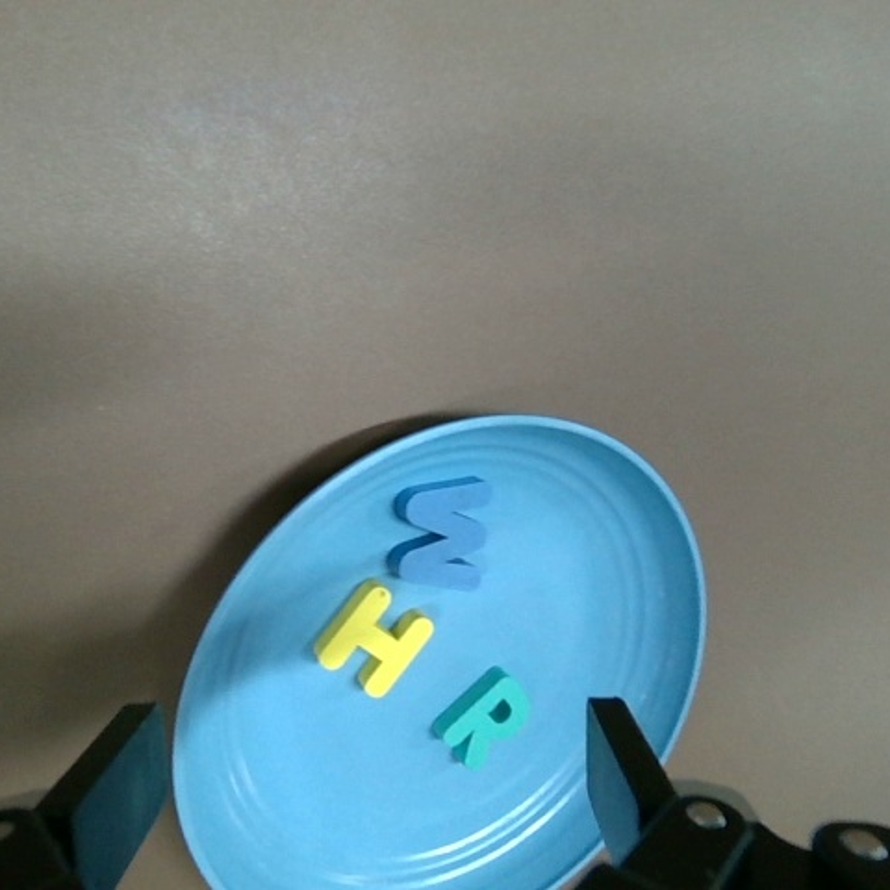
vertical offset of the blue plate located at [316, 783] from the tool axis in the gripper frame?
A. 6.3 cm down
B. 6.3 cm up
A

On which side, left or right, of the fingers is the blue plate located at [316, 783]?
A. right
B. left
B

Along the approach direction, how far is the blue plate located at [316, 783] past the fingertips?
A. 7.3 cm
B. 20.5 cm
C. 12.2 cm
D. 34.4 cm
A

